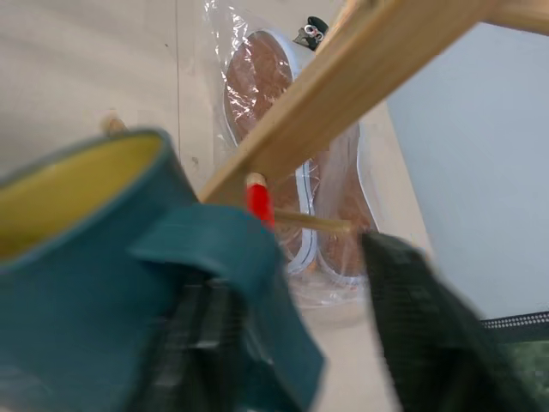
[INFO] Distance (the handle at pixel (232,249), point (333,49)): 0.072 m
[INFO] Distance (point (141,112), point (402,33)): 0.278 m
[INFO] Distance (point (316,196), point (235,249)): 0.215 m
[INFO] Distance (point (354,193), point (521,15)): 0.225 m
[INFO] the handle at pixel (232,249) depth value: 0.072 m
